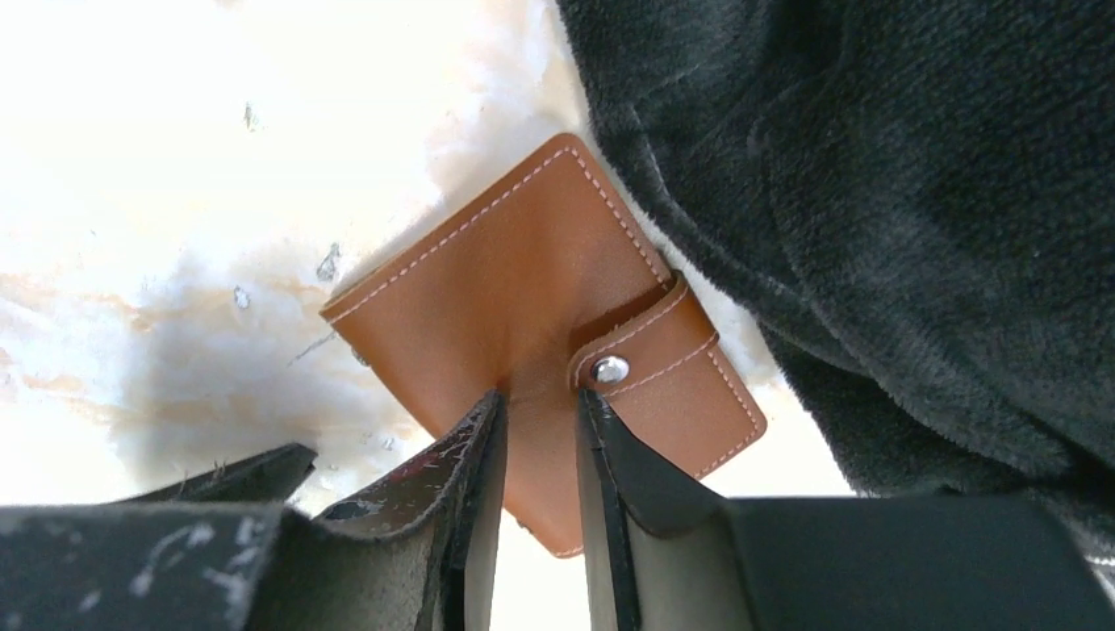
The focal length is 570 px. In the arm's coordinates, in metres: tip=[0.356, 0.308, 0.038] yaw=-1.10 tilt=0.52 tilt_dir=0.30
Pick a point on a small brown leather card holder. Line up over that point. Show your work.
Small brown leather card holder: pixel (535, 305)
Spot straight below the gripper: (541, 389)
Error right in the picture ≈ -0.001 m
Error up in the picture ≈ 0.024 m
Picture right, in the arm's axes = (cos(yaw), sin(yaw)) = (cos(-1.10), sin(-1.10)) = (0.454, -0.891)
Picture up, in the arm's axes = (-sin(yaw), cos(yaw)) = (0.891, 0.454)
Move = error right · picture right + error up · picture up = -0.001 · (0.454, -0.891) + 0.024 · (0.891, 0.454) = (0.021, 0.012) m
Target = tip + move = (0.356, 0.308) + (0.021, 0.012) = (0.377, 0.320) m
Distance to move = √(0.021² + 0.012²) = 0.024 m
Lined up before moving (within 0.02 m)? 0.024 ≥ 0.02, so no
